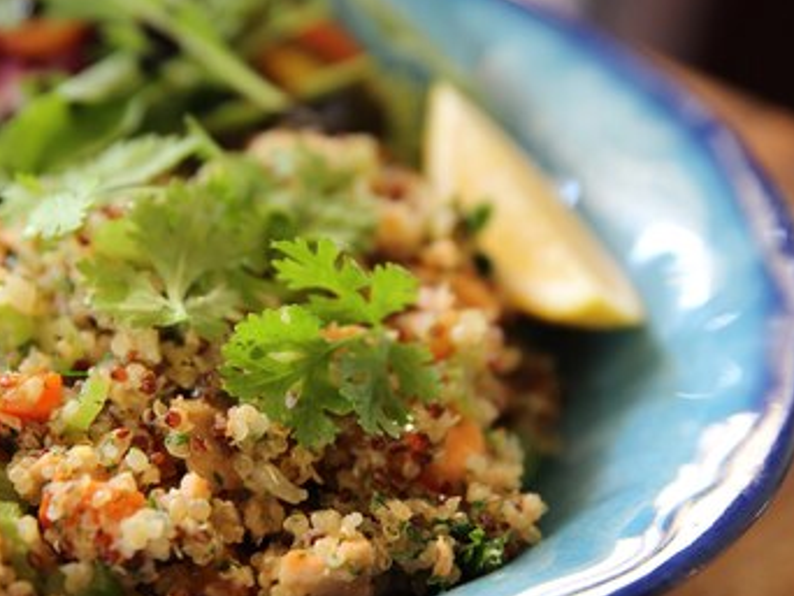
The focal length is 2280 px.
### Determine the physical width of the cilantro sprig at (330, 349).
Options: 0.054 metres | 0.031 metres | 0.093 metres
0.031 metres

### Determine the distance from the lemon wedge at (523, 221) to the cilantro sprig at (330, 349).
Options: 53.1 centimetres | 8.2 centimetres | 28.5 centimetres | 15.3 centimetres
8.2 centimetres

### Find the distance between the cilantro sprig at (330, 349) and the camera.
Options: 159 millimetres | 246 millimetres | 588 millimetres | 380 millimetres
380 millimetres

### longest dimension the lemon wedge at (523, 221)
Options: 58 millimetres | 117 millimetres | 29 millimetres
58 millimetres

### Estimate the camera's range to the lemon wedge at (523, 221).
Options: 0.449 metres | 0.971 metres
0.449 metres

